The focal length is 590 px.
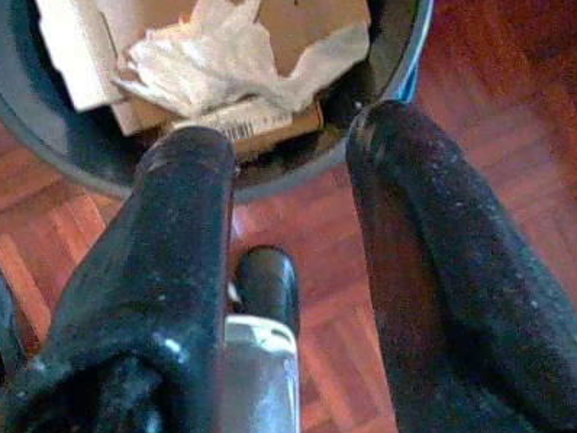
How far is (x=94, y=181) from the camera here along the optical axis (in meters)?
0.367

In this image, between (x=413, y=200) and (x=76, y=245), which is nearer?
(x=413, y=200)

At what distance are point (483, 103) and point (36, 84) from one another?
48.3cm

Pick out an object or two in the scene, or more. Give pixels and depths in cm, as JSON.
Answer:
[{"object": "black bin", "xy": [189, 22], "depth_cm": 52.1}]

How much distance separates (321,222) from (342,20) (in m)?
0.259

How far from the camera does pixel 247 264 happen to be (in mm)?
642

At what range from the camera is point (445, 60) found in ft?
2.216

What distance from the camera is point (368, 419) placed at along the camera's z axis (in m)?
0.681

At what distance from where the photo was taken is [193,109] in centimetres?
50.3

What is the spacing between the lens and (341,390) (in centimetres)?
68.0

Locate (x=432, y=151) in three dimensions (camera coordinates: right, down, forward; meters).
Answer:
(0.018, -0.008, 0.074)

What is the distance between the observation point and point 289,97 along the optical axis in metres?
0.478

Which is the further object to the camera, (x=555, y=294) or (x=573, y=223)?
(x=573, y=223)

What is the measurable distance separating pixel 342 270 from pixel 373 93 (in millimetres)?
295

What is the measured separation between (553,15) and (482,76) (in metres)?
0.109

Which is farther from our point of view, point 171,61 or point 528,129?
point 528,129

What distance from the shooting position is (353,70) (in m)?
0.468

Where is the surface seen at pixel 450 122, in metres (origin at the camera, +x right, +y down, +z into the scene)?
(0.187, -0.109, 0.678)
